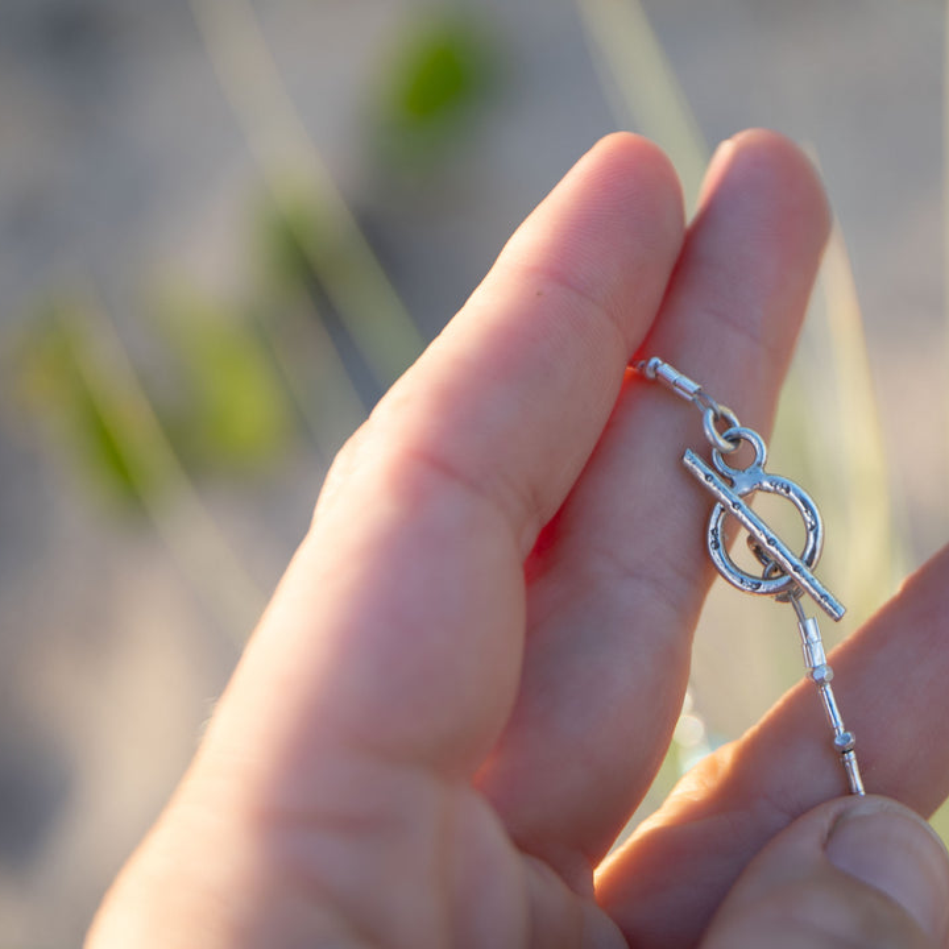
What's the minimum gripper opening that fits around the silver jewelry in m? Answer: approximately 0.012 metres
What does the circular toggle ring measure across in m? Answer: approximately 0.013 metres
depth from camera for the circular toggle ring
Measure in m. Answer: approximately 0.186 metres
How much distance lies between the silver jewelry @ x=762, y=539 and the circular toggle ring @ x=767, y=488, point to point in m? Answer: approximately 0.007 metres
